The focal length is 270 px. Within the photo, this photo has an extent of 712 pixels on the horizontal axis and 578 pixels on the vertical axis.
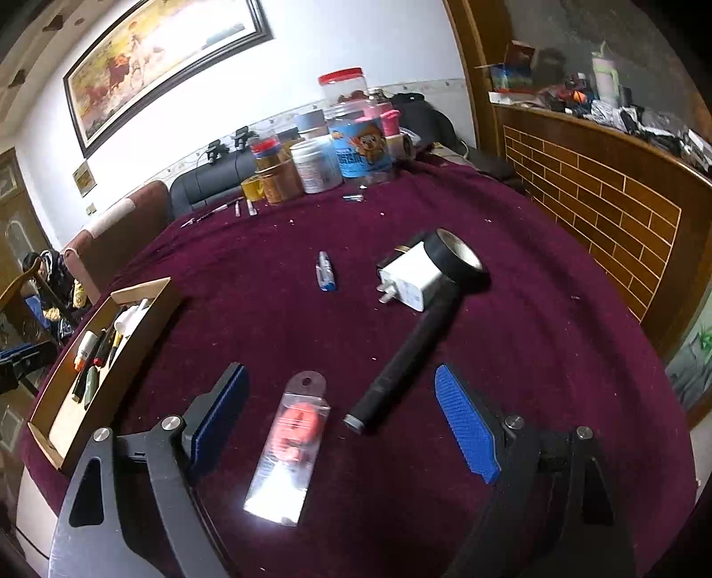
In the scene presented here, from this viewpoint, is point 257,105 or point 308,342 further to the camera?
point 257,105

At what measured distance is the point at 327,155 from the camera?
48.4cm

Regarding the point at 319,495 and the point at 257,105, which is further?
the point at 257,105

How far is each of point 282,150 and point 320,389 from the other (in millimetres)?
482

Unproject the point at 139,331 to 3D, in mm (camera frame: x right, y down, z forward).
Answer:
(-239, 46, 256)

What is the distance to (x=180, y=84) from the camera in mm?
1203

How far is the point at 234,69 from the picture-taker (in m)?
1.207

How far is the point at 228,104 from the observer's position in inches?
53.52

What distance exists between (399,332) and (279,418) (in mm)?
110

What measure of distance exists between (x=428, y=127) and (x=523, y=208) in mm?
1314

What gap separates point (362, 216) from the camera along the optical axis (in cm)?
38.6

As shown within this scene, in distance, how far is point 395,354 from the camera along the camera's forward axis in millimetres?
183

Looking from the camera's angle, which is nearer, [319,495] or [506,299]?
[319,495]

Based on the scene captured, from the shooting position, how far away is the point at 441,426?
142mm

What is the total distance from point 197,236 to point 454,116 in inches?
67.13

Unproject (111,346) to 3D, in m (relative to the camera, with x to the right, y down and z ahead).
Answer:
(-0.346, 0.081, 0.296)

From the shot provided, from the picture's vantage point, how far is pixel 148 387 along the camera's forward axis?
225 millimetres

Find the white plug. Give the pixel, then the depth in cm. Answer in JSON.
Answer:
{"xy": [412, 278], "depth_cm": 21.3}

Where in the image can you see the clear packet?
(289, 449)

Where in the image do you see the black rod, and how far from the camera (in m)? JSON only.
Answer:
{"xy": [401, 356], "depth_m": 0.178}

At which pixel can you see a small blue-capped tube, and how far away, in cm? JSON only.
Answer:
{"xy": [326, 271], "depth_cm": 28.5}
